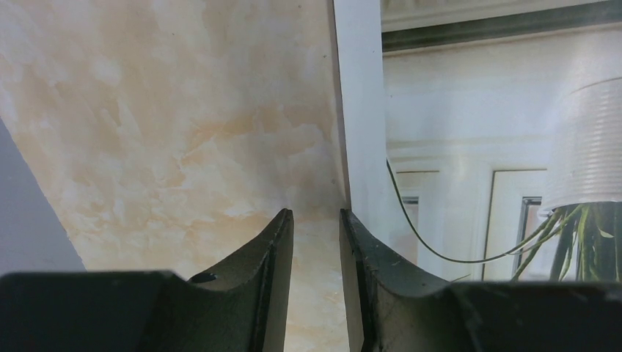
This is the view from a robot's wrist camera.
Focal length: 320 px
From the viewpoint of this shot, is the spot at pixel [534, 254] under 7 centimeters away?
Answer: no
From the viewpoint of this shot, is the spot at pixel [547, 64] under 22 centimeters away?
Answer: yes
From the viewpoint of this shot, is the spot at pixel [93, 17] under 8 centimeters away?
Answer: no
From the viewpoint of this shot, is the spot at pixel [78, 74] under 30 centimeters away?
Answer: yes
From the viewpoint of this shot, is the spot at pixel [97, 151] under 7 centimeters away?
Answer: no
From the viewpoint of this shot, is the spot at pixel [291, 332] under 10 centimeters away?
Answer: no
